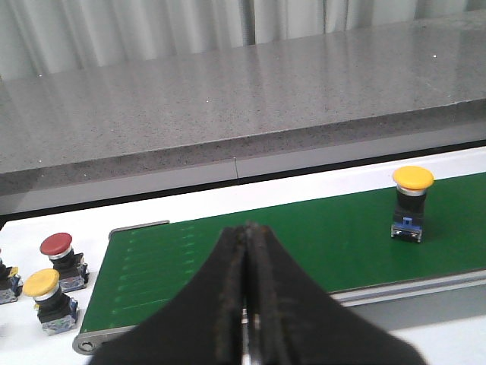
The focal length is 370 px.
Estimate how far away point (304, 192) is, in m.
0.625
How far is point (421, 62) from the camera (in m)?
0.804
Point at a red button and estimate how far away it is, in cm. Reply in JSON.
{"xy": [56, 243], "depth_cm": 47.1}
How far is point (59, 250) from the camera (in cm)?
46.4
